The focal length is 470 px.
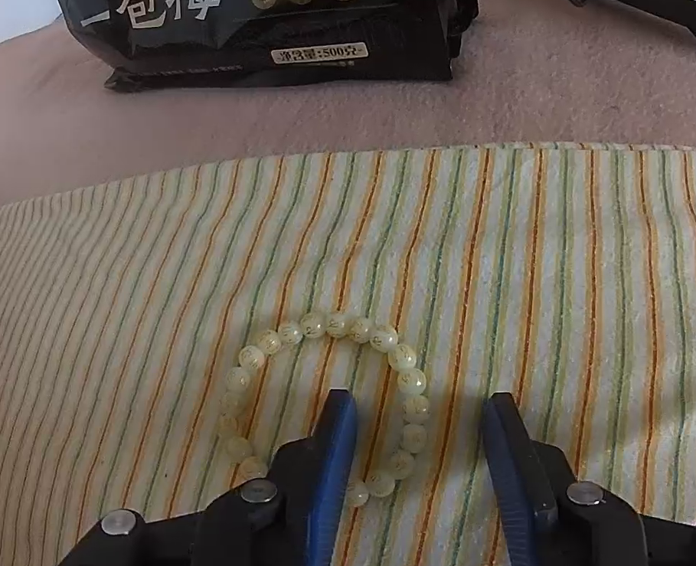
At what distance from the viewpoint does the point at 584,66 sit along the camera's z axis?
175mm

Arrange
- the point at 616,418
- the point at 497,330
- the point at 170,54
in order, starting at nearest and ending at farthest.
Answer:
1. the point at 616,418
2. the point at 497,330
3. the point at 170,54

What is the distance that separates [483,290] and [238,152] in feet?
0.407

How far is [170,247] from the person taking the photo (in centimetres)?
17.6

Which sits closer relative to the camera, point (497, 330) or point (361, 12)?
point (497, 330)

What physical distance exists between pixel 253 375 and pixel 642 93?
0.615ft

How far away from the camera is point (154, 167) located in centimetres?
21.0

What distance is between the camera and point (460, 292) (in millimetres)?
135

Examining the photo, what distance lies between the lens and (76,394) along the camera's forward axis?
0.157 metres

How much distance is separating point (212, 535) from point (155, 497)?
74 millimetres

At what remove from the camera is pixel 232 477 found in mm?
126

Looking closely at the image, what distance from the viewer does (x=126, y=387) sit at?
0.151 m

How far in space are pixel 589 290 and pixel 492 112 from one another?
8.8 centimetres

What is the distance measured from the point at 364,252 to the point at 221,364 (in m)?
0.058

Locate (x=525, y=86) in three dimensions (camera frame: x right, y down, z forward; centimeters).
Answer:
(7.3, -8.3, 17.6)

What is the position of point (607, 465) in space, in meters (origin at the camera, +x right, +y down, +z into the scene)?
(0.064, 0.047, 0.099)

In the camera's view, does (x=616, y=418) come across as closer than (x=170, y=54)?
Yes

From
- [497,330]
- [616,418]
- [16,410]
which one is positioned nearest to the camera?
[616,418]

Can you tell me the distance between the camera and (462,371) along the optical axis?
123 millimetres

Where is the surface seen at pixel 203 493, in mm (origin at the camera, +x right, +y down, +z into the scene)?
(-45, 62, 126)

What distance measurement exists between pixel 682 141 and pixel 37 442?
28.0 centimetres

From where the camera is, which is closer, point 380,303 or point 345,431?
point 345,431

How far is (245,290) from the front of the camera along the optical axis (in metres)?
0.155
